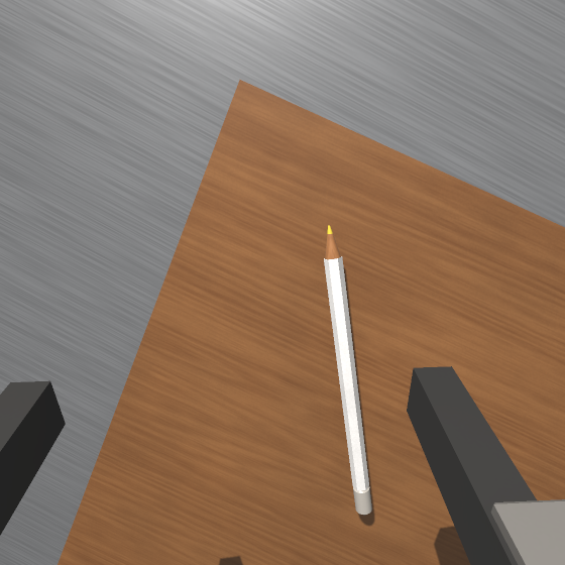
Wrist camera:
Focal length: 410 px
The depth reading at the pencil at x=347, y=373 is 17.7 cm.
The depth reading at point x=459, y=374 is 18.0 cm.
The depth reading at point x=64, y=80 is 17.1 cm.
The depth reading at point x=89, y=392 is 20.3 cm.
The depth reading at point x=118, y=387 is 20.1 cm.
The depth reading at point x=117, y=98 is 17.0 cm.
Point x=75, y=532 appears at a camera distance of 22.3 cm.
